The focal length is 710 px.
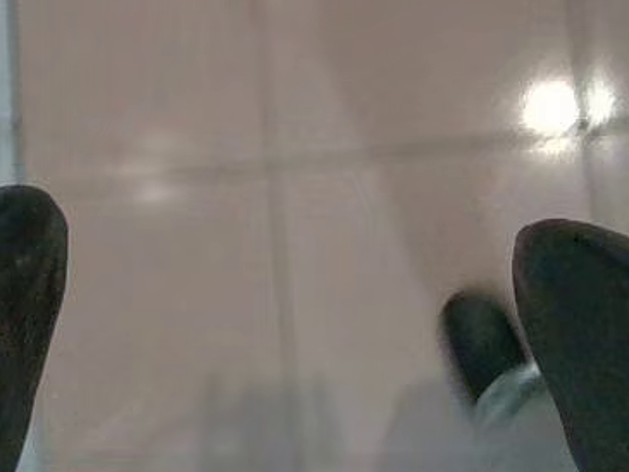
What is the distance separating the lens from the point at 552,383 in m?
0.097

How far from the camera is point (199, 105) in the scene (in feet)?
2.413

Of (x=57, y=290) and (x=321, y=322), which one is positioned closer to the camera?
(x=57, y=290)

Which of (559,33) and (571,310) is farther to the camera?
(559,33)

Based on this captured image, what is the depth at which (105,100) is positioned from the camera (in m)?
0.759

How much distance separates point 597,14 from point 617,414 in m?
0.639

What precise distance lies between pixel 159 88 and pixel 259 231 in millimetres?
197

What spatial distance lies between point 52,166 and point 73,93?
86 millimetres

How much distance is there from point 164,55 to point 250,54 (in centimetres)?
9.9

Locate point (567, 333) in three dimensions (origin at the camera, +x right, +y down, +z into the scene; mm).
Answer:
(32, 12, 92)

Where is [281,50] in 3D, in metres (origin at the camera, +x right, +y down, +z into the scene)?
(-0.034, -0.193, 0.718)

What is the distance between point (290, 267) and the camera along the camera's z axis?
0.698 meters

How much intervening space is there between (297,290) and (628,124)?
33.5 cm

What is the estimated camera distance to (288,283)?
2.292 ft

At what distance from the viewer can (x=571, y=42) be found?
0.644m

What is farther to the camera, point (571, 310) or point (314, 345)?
point (314, 345)

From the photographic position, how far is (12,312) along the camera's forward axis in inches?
3.03

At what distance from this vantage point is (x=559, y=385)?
9.5cm

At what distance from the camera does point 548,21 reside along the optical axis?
64.9 centimetres

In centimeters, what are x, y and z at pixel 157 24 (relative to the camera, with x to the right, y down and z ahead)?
(-17.3, -23.4, 74.8)
